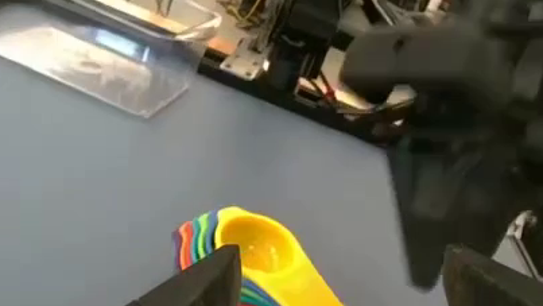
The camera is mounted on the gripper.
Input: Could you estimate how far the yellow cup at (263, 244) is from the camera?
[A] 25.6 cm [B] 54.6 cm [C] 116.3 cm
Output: [A] 25.6 cm
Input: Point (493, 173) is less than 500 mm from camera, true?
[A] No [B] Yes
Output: [B] Yes
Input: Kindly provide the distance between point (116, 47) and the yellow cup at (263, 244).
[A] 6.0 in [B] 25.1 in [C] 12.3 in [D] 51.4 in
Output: [C] 12.3 in
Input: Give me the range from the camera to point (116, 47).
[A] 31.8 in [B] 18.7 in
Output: [B] 18.7 in
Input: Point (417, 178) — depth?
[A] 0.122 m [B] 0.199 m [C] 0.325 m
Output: [B] 0.199 m
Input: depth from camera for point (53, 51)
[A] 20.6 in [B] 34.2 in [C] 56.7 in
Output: [A] 20.6 in
